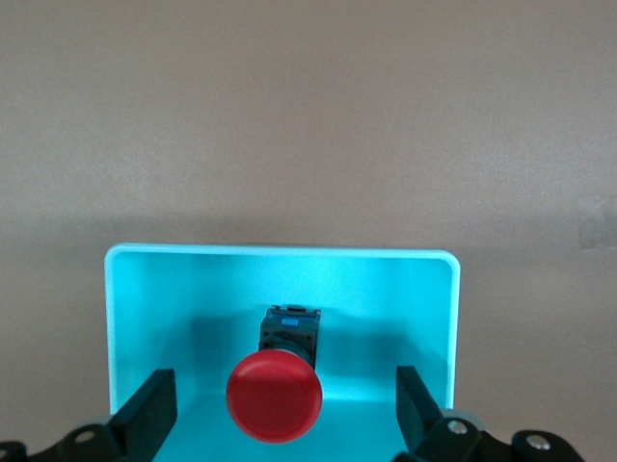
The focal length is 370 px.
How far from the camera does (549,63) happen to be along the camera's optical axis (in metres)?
0.203

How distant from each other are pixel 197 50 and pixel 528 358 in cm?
26.3

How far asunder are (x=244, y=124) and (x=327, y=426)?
17.6 centimetres

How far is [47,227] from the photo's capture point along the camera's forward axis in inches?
8.96

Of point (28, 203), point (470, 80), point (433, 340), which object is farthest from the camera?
point (28, 203)

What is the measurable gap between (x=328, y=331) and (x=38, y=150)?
0.206 meters

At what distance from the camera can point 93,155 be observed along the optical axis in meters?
0.222

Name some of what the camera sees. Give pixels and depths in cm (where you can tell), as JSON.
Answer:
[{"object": "red button", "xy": [275, 396], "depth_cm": 14.7}, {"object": "cyan bin", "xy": [280, 258]}]

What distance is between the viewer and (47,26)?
0.217 metres

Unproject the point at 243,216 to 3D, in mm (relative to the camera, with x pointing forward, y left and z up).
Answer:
(219, 40, 11)

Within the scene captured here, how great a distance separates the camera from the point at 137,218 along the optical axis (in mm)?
223

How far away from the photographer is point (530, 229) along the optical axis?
0.210 m

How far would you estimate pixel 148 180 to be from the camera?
221 millimetres

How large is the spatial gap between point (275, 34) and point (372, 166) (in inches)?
3.66

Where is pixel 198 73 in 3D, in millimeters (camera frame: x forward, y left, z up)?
(215, 65, 93)

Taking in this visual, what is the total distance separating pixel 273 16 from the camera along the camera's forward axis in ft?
0.687

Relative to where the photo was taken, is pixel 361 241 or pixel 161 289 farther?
pixel 361 241

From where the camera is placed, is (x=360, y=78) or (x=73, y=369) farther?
(x=73, y=369)
